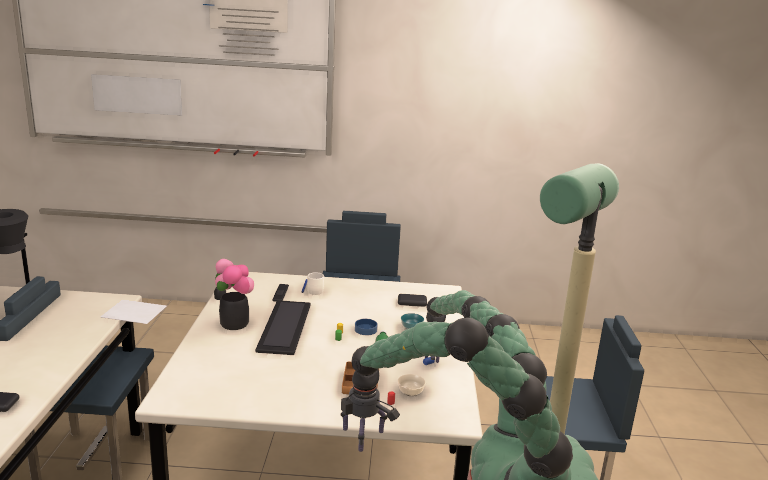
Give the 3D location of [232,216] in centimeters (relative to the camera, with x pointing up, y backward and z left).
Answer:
(15.6, -456.9, 100.8)

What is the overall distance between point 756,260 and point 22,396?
14.066ft

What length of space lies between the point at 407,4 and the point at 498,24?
0.551 m

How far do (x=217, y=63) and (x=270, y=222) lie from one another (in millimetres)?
1071

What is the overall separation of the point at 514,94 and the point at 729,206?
1.575 m

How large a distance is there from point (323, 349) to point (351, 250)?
1.383 m

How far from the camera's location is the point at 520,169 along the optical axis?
4.368 metres

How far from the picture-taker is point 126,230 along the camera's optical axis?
182.64 inches

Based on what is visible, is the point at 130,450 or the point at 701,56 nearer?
the point at 130,450

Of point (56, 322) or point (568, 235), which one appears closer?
point (56, 322)

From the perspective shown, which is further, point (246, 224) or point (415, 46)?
point (246, 224)

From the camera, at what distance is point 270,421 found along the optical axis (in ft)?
7.713

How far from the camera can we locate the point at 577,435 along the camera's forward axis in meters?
2.796

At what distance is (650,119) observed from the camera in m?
4.221

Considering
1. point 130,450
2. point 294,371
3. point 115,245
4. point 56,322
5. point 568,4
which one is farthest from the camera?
point 115,245

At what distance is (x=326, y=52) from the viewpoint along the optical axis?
13.405 feet

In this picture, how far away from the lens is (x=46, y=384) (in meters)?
2.484

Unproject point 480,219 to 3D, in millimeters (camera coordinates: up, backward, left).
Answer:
(134, -4497, -632)

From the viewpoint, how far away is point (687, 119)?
421.1 centimetres

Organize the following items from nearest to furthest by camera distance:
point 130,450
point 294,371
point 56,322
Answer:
point 294,371, point 56,322, point 130,450

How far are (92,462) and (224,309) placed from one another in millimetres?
1054

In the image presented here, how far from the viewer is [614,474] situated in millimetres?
3315

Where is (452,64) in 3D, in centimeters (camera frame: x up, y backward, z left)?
(106.3, -416.0, -41.5)
